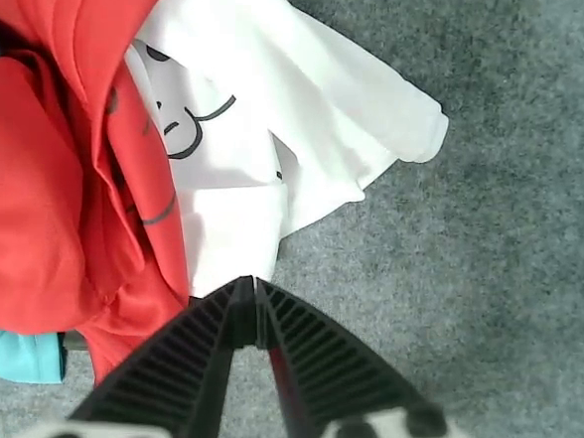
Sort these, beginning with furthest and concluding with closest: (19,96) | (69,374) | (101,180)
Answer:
(69,374) > (101,180) > (19,96)

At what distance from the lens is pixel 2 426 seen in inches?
10.48

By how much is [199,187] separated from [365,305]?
0.114 metres

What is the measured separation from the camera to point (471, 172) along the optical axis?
232 mm

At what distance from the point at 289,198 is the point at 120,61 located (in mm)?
104

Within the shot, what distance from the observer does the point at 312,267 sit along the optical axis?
0.797 feet

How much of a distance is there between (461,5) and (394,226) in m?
0.111

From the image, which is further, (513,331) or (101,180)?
(513,331)

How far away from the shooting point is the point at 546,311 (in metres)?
0.249

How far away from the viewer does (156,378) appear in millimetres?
89

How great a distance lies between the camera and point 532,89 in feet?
0.729

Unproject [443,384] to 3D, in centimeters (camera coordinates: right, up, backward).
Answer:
(8.6, -9.4, -25.8)

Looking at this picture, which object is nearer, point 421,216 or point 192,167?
point 192,167

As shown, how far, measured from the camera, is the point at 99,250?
168mm

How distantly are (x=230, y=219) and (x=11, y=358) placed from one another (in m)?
0.147

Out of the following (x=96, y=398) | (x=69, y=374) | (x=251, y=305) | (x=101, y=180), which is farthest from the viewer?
(x=69, y=374)

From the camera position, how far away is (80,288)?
0.154 meters

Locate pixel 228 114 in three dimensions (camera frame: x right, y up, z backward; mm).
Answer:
(-28, 46, -195)

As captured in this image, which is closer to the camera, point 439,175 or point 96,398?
point 96,398

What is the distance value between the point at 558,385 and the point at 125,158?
26.0cm

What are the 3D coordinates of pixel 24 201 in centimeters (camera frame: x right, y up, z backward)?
(-8.5, 0.6, -14.1)

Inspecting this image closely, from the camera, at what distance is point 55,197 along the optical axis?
147mm
